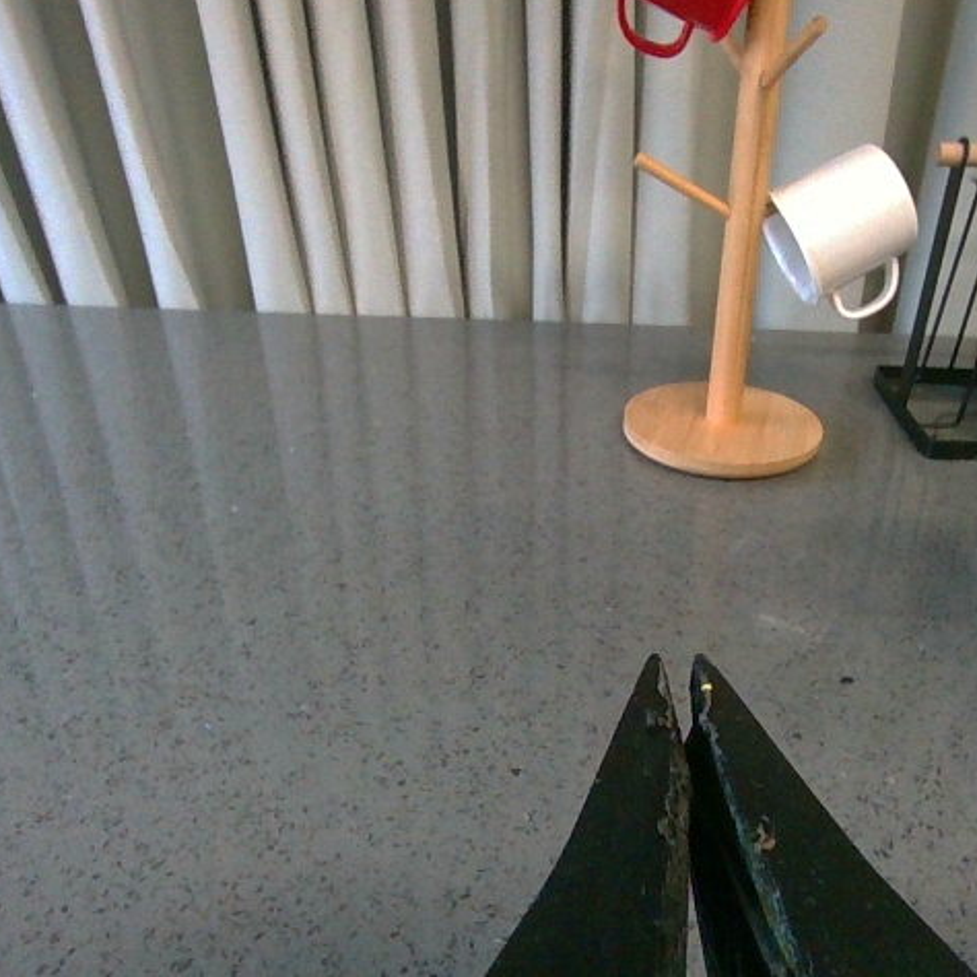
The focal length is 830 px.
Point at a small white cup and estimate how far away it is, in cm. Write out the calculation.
Location: (841, 223)
Endpoints: (786, 271), (914, 205)
Apparent size = √((914 - 786)² + (271 - 205)²) = 144 px
Physical size ≈ 7.8 cm
Distance from the camera = focal length × physical size / apparent size = 830 × 7.8 / 144 = 45.0 cm
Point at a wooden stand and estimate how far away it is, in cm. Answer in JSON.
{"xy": [718, 429], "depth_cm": 51.4}
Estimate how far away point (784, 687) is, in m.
0.329
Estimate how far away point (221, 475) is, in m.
0.467
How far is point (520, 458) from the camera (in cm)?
50.0
